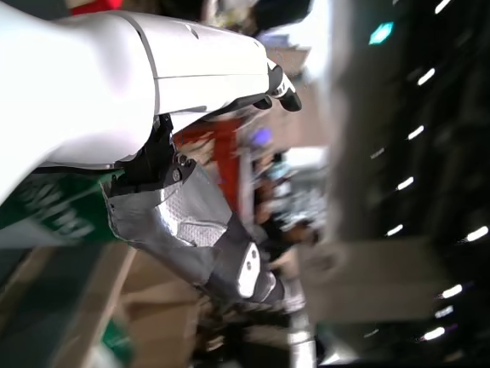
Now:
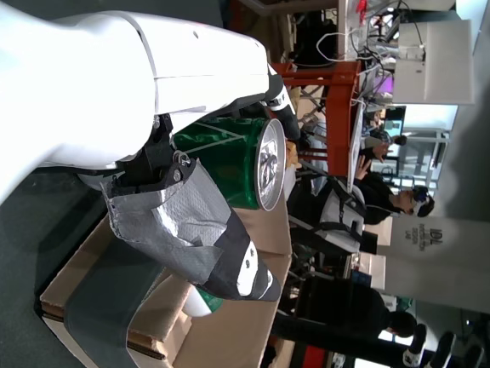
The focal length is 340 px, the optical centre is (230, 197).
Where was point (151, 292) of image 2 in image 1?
[55, 364]
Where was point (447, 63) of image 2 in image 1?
[309, 114]
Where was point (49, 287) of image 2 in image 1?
out of view
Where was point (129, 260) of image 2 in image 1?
[29, 338]
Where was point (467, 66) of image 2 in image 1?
[324, 115]
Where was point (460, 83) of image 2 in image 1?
[322, 129]
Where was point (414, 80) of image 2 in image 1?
[287, 129]
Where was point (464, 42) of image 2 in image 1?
[317, 96]
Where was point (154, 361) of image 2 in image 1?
out of view
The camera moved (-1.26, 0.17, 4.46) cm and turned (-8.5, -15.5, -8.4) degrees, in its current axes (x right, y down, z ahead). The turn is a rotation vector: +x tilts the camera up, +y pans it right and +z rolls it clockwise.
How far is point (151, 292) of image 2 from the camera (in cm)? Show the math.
Match in image 1: (55, 364)
Lens distortion: small
With the camera's turn undone = (55, 364) rotated by (8.5, 15.5, 8.4) degrees = (150, 276)
Disparity in y = 276 - 292 = -16 px
Pixels from centre = 276 - 197 = 79 px
Depth = (focal length * move down - pixels from centre * move ahead) / disparity = (340 * 0.17 - 79 * 4.46) / (-16) = (57.8 - 352.34) / (-16) = -294.54 / (-16) = 18.4 cm
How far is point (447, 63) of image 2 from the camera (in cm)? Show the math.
Match in image 1: (309, 114)
Lens distortion: small
With the camera's turn undone = (309, 114) rotated by (8.5, 15.5, 8.4) degrees = (440, 67)
Disparity in x = 440 - 447 = -7 px, too small to triangulate
Depth ~ 147.5 cm
